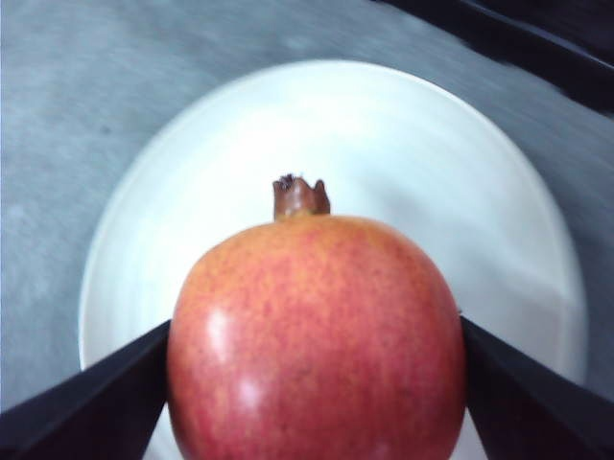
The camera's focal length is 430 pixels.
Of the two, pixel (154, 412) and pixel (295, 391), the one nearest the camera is pixel (295, 391).
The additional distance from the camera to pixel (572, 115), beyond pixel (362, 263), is 10 cm.
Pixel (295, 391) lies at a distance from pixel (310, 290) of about 2 cm.
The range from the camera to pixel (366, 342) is 8 cm.
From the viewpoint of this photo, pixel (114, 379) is 9 cm away.
